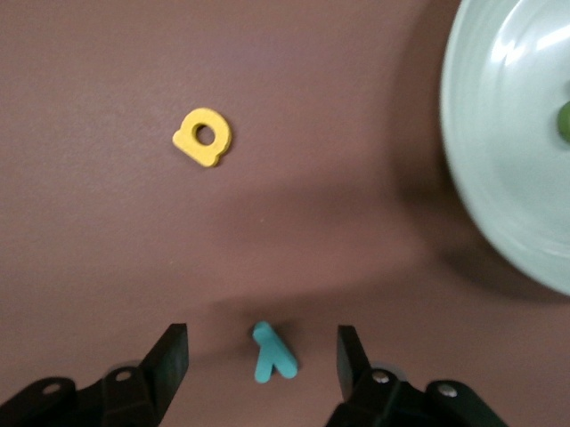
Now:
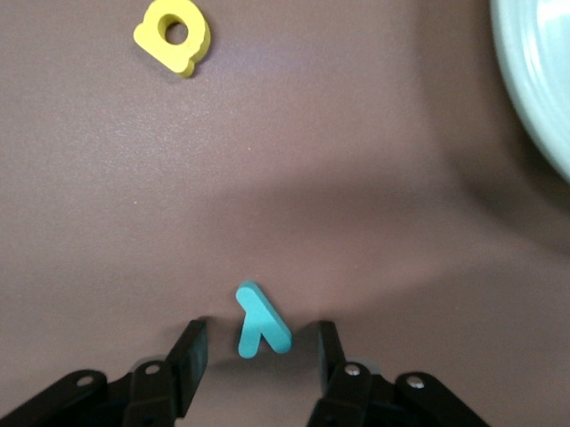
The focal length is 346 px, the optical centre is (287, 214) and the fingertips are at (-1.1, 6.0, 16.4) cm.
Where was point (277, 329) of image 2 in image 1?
[286, 359]
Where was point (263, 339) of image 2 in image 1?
[275, 368]
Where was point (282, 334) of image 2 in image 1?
[290, 363]
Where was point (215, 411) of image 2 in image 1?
out of view
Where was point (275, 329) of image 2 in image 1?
[284, 359]
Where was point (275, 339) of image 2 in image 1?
[284, 367]
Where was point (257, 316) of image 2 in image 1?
[270, 349]
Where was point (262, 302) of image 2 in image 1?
[273, 338]
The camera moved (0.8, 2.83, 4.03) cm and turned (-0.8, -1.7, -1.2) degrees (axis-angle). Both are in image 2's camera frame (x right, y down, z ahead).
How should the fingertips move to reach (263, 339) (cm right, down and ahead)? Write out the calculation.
In image 1: (275, 368)
Lens distortion: small
Corrected for the turn = (275, 368) rotated by (0.8, 1.7, 1.2) degrees = (282, 362)
Parallax in y = 362 - 339 = 23 px
Pixels from centre = 362 - 214 = 148 px
Depth = (focal length · move down - pixels from centre · move ahead) / parallax = (346 · 2.83 - 148 · 4.03) / 23 = (979.18 - 596.44) / 23 = 382.74 / 23 = 16.6 cm
Right of the camera = (x - centre x) · depth / focal length = (263 - 287) · 16.6 / 346 = -1.2 cm
Down from the camera = (y - centre y) · depth / focal length = (339 - 214) · 16.6 / 346 = 6.0 cm
From the fingertips = (right, down, depth) - fingertips = (-1.2, 6.0, 16.6) - (-1.1, 6.0, 16.4) = (-0.1, 0.0, 0.2) cm
Between the fingers? yes
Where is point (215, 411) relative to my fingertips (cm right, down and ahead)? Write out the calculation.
In image 1: out of view, so can't triangulate
Estimated depth ≈ 16.4 cm
Right of the camera = (x - centre x) · depth / focal length = (215 - 287) · 16.4 / 346 = -3.4 cm
Down from the camera = (y - centre y) · depth / focal length = (411 - 214) · 16.4 / 346 = 9.3 cm
From the fingertips = (right, down, depth) - fingertips = (-3.4, 9.3, 16.4) - (-1.1, 6.0, 16.4) = (-2.3, 3.3, 0.0) cm
Between the fingers? no
